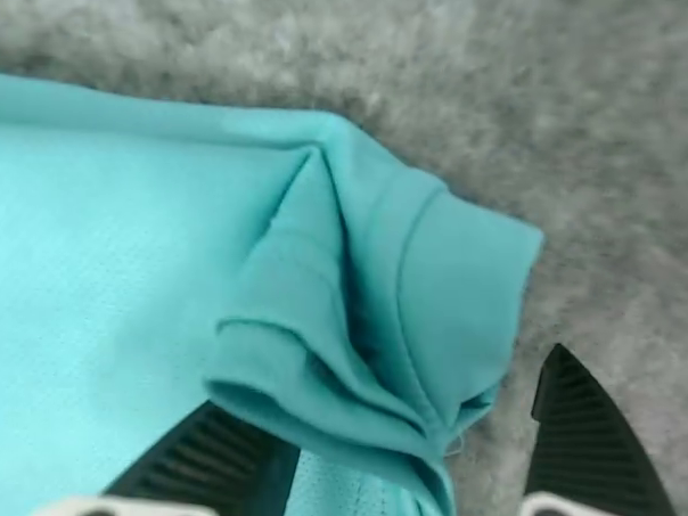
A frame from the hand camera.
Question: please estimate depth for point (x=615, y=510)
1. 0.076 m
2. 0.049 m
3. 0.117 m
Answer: 1

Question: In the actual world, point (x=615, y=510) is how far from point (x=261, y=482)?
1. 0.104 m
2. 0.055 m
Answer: 2

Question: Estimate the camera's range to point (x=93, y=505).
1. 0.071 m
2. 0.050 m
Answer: 1

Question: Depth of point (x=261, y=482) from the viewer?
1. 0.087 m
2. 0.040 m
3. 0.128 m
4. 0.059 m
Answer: 1

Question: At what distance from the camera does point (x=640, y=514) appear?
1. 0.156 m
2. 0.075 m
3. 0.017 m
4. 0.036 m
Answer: 2

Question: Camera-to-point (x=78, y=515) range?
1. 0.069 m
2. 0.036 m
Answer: 1

